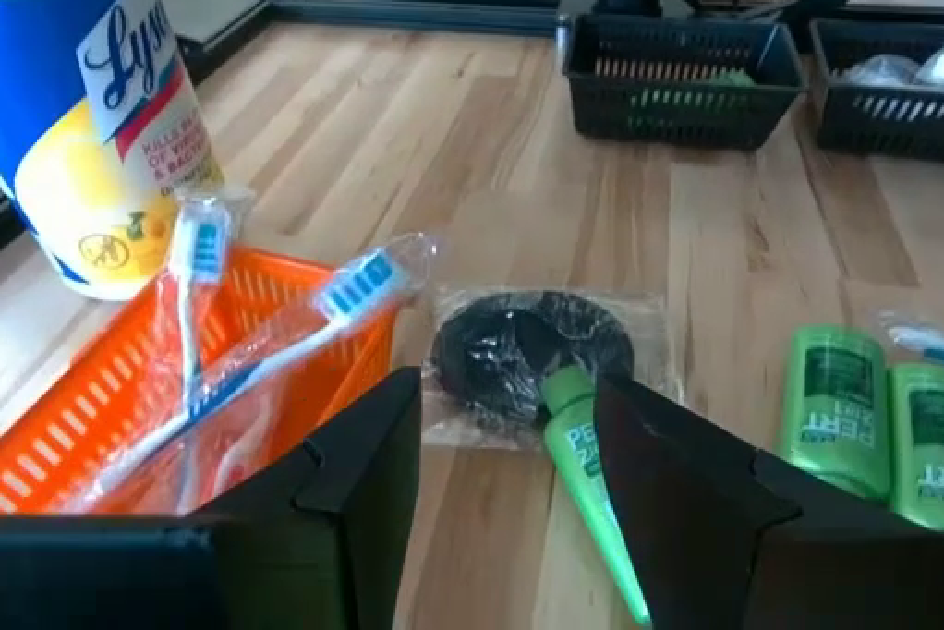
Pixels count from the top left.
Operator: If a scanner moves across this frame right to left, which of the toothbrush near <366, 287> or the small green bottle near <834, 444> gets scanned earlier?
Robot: The small green bottle
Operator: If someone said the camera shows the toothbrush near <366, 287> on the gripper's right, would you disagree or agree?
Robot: Disagree
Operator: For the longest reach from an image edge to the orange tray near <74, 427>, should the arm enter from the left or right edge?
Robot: Right
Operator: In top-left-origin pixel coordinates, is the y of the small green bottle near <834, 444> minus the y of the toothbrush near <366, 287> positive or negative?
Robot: Positive
